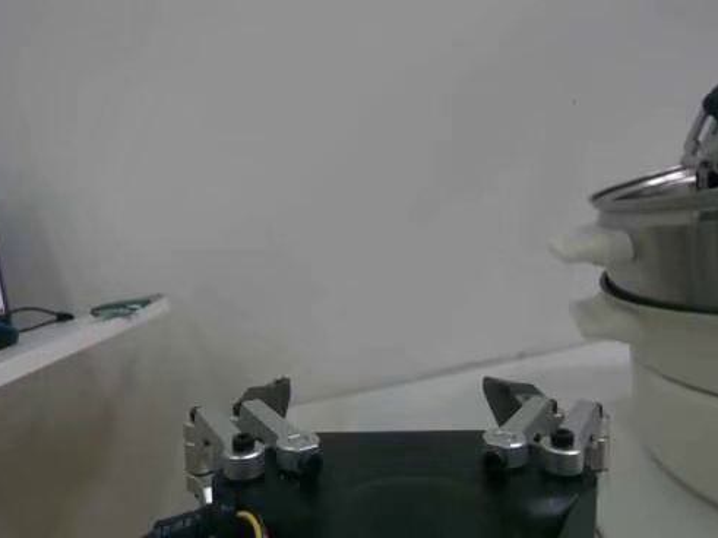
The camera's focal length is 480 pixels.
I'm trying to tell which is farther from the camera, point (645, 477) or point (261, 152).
Point (261, 152) is the farther one.
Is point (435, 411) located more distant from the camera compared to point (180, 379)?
No
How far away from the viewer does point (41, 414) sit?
Point (41, 414) sits about 0.826 m away.
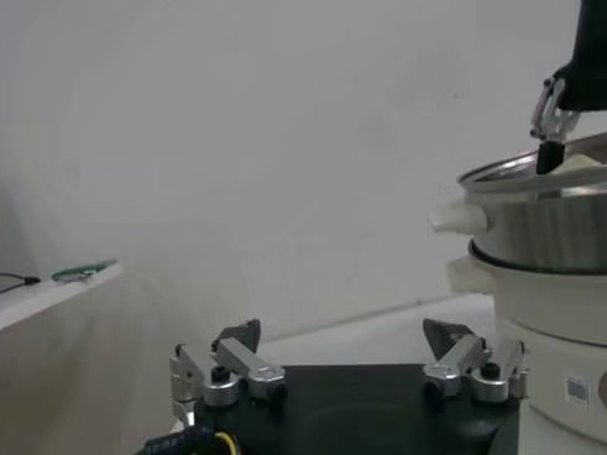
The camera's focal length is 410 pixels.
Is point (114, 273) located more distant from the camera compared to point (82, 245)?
No
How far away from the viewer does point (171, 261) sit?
Point (171, 261) sits about 0.759 m away.
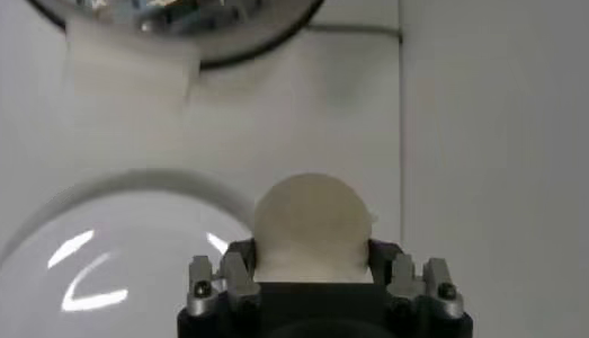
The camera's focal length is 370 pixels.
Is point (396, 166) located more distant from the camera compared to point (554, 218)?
Yes
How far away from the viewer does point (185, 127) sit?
Point (185, 127) sits about 0.444 m away.
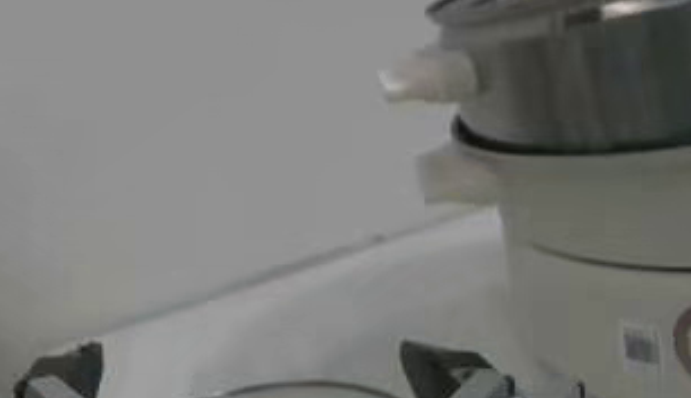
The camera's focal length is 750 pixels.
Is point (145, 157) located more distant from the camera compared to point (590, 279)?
Yes
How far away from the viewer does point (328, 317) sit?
Point (328, 317) sits about 0.636 m away.
